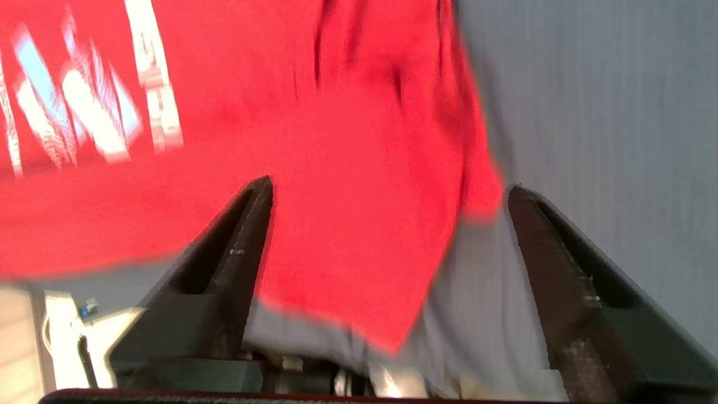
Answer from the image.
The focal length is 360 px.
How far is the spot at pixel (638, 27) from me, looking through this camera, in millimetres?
about 165 mm
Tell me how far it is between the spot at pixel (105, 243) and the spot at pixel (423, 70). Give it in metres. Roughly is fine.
about 0.27 m
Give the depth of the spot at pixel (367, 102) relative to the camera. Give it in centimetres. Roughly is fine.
about 20 cm
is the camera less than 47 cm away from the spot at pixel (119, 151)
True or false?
true
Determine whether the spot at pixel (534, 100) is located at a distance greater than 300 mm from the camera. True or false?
false
